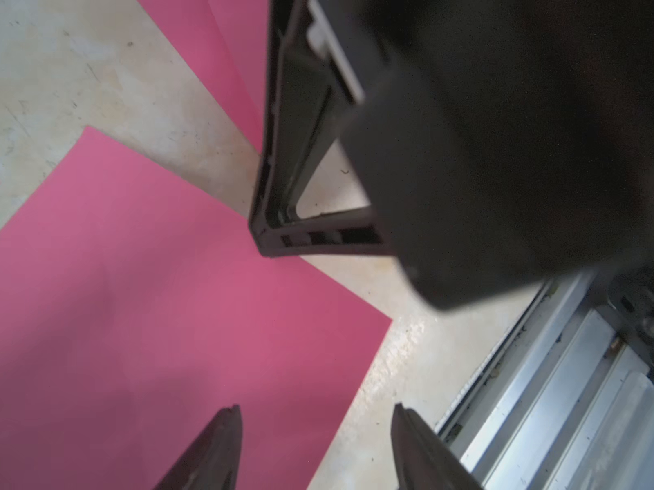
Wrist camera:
- Are my fingertips within 0.18 m of the pink paper seen at [120, 319]?
- yes
